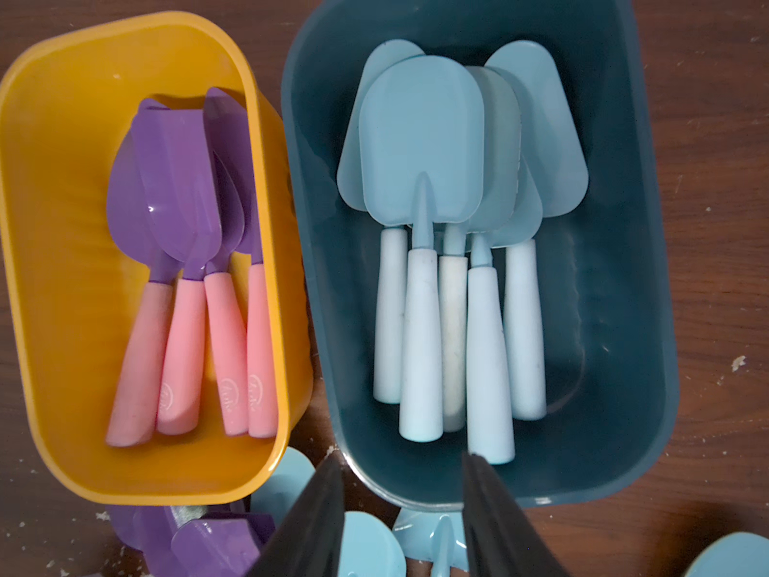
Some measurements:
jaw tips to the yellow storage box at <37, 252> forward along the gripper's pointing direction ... 13.3 cm
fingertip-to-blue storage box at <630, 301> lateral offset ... right by 13.3 cm
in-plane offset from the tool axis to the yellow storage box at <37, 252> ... left by 22.3 cm, then up by 1.5 cm
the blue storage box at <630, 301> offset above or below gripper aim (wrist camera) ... up by 0.5 cm
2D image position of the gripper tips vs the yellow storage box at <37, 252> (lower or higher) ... lower
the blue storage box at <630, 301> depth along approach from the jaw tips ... 9.3 cm
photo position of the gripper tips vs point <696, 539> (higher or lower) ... higher
